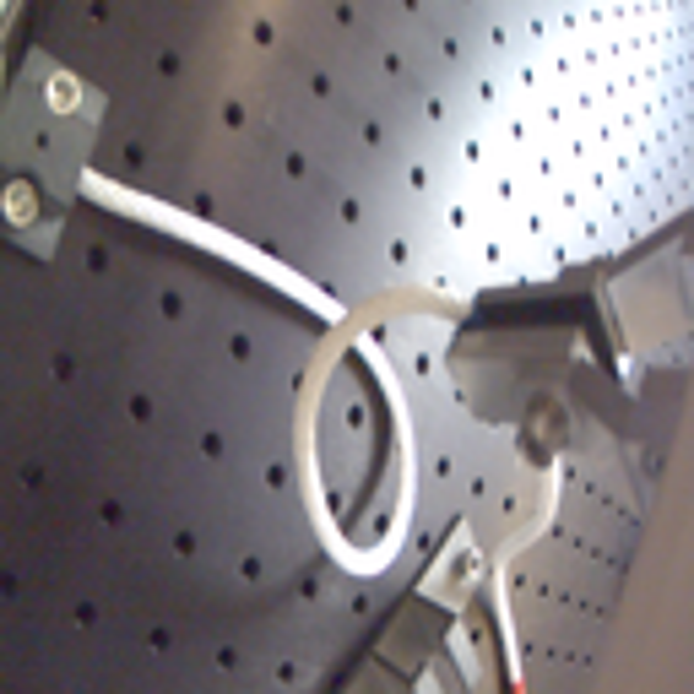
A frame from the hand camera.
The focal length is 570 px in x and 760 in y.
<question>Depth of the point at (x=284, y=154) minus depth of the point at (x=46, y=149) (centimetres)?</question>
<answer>5.6cm</answer>
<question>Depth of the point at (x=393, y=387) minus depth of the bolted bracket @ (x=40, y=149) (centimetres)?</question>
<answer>8.3cm</answer>
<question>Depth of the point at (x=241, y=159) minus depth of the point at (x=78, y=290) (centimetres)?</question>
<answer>2.8cm</answer>
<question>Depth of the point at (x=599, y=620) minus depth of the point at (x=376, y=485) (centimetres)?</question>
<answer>11.5cm</answer>
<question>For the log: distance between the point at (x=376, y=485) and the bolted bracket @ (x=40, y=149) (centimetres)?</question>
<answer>14.3cm</answer>
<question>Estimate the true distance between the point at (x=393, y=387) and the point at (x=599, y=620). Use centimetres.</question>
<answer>22.0cm</answer>
